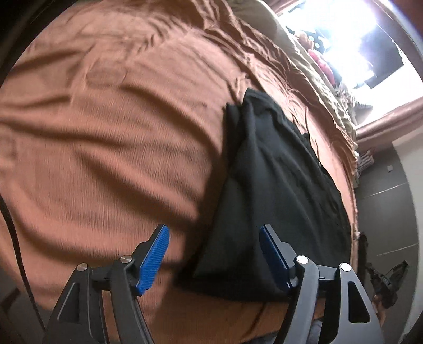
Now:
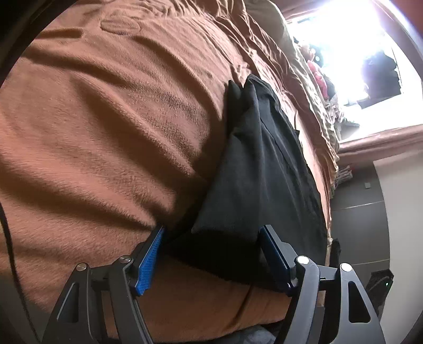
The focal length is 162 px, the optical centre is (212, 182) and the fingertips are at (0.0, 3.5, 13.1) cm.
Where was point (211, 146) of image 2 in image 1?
[213, 184]
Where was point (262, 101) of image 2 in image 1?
[263, 117]
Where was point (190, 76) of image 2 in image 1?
[183, 115]
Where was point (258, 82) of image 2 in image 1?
[256, 97]
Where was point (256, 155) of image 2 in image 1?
[254, 189]
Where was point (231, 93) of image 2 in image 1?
[229, 118]
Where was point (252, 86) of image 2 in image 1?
[249, 105]
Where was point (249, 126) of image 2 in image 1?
[247, 159]
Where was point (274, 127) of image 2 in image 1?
[279, 142]
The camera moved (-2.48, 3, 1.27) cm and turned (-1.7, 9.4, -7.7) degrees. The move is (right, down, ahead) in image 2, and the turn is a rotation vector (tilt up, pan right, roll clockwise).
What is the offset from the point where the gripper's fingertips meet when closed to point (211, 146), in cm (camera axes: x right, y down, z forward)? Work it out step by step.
Match in image 1: (213, 184)
Lens distortion: small
Corrected for the turn = (213, 184) rotated by (1.7, -9.4, 7.7) degrees = (186, 178)
Disparity in y = 178 − 146 = 32 px
Pixels from centre = 178 − 182 = -4 px
Depth = (focal length × move down − pixels from centre × move ahead) ÷ disparity = (162 × 3 − (-4) × 1.27) ÷ 32 = (486 − (-5.08)) ÷ 32 = 491.08 ÷ 32 = 15.3 cm
Right of the camera = (x − centre x) × depth ÷ focal length = (211 − 212) × 15.3 ÷ 162 = -0.1 cm
Down from the camera = (y − centre y) × depth ÷ focal length = (146 − 182) × 15.3 ÷ 162 = -3.4 cm
From the fingertips = (right, down, depth) − fingertips = (-0.1, -3.4, 15.3) − (0.0, 3.5, 13.1) = (-0.1, -6.9, 2.2) cm
Between the fingers? no
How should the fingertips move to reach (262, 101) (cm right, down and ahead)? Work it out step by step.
Match in image 1: (263, 117)
Lens distortion: too large to triangulate
Estimated depth ≈ 22.9 cm
Right of the camera ≈ 8.1 cm
Down from the camera ≈ -13.2 cm
From the fingertips = (right, down, depth) − fingertips = (8.1, -13.2, 22.9) − (0.0, 3.5, 13.1) = (8.1, -16.7, 9.8) cm
Between the fingers? no
